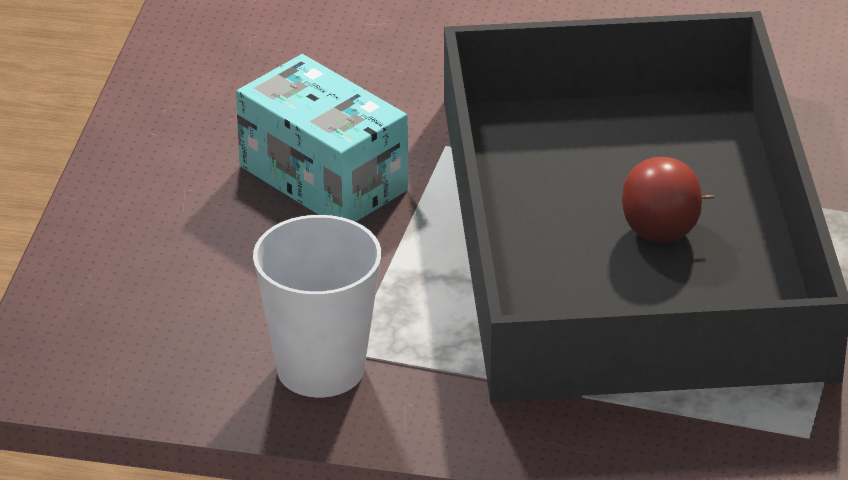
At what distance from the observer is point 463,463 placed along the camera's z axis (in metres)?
2.141

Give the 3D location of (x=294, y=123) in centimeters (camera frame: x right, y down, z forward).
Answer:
(-10.1, -9.1, 233.9)

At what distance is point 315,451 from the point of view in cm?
215.1

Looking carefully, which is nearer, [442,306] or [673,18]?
[442,306]

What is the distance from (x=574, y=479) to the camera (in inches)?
83.75

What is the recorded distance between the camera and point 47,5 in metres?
4.027

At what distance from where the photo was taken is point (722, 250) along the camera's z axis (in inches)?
91.67

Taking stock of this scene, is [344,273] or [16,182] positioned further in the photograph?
[16,182]

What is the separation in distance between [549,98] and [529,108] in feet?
0.070

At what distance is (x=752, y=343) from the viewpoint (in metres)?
2.179

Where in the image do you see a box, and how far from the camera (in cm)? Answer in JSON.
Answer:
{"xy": [322, 139], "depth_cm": 232.2}

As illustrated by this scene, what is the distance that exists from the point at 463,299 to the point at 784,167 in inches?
10.98

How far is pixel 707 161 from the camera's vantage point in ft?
7.939

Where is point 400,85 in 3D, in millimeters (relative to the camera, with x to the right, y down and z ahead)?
(-20, -129, 2510)

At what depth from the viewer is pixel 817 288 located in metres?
2.243

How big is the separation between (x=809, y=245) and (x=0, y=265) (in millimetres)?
1542

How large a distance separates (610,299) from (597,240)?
0.239 feet

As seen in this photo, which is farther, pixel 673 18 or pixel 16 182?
pixel 16 182
